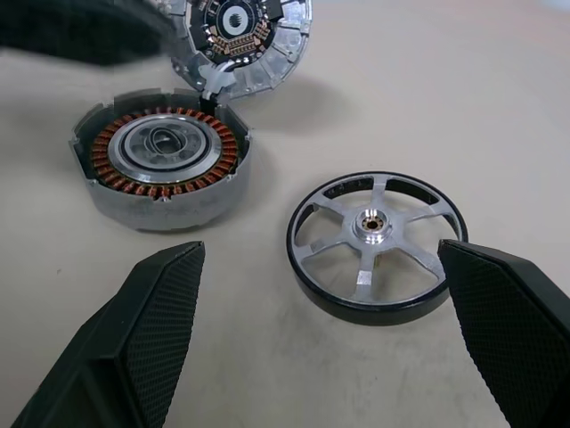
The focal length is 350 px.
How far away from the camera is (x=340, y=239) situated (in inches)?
6.51

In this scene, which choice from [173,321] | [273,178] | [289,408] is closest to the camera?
[173,321]

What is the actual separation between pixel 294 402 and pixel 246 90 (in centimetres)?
16.6

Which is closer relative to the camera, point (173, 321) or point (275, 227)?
point (173, 321)

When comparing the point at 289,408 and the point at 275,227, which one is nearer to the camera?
the point at 289,408

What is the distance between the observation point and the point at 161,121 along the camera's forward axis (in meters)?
0.200

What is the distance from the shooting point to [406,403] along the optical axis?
0.452 feet

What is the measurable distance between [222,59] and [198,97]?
0.027 metres

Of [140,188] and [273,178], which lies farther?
[273,178]

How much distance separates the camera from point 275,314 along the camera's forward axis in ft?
0.513

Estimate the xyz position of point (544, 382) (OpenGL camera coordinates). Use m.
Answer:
(0.047, -0.030, -0.062)

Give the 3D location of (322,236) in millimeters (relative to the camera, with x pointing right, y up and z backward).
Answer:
(22, -12, -186)

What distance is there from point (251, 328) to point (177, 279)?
78 mm

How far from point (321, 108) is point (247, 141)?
0.092 meters

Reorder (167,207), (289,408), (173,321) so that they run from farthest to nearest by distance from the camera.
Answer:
(167,207) > (289,408) > (173,321)

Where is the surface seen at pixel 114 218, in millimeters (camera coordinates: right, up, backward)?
(-84, -2, -176)

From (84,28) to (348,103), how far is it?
0.188 meters

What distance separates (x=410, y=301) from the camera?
147mm

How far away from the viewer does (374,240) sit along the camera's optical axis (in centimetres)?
16.1

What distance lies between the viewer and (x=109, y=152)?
0.180m

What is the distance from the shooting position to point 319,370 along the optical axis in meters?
0.143

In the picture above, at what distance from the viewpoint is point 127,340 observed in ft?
0.193

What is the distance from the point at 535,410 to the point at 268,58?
0.646 feet
